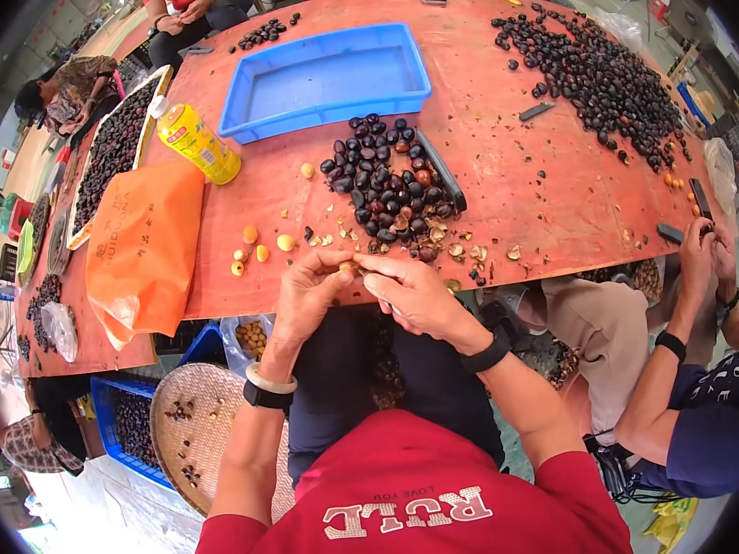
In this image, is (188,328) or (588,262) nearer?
(588,262)

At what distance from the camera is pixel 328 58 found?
0.474m

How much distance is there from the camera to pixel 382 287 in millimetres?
302

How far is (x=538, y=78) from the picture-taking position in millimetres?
405

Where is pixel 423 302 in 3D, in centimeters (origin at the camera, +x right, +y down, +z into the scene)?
(5.3, 2.6, 27.7)

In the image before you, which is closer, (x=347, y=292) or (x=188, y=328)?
(x=347, y=292)

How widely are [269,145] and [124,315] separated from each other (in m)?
0.382

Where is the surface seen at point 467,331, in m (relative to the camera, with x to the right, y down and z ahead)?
(0.098, 0.054, 0.269)

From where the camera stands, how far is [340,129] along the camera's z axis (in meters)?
0.427

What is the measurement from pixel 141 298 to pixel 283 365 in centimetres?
25.2

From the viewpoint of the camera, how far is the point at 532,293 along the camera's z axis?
0.679 meters

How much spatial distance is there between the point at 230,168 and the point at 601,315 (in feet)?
2.039

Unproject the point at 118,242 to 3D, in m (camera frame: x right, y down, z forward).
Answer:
(-0.435, -0.058, 0.346)

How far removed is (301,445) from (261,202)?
0.397m

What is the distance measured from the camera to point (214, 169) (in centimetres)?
39.4

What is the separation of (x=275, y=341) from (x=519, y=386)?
276 mm

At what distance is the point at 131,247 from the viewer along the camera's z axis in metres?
0.361

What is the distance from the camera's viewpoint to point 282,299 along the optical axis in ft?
1.005

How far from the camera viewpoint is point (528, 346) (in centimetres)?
70.1

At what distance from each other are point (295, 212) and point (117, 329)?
39.7cm
